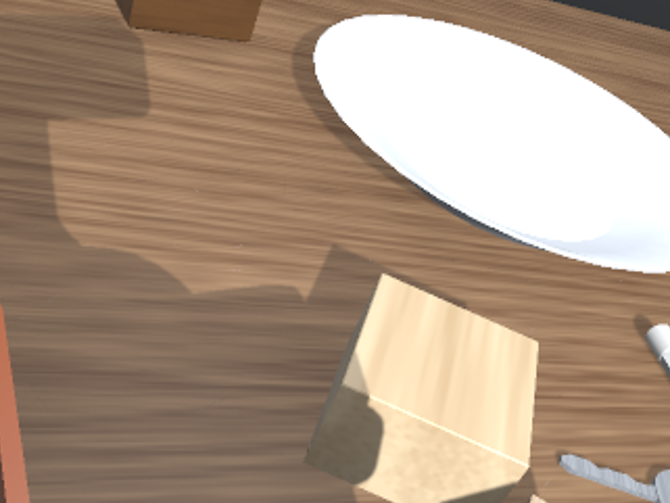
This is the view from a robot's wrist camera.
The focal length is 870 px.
What depth would a depth sensor at the camera report for the plate at (520, 145)?
1) 0.42 metres
2) 0.88 metres
1
Distance of the key at (666, 495) relative to the plate at (520, 145)?
1) 0.07 metres
2) 0.20 metres
3) 0.12 metres
4) 0.34 metres
2
What's the distance to the key at (666, 495) from the camera position?
1) 0.26 metres
2) 0.52 metres
3) 0.13 metres
4) 1.07 metres
1
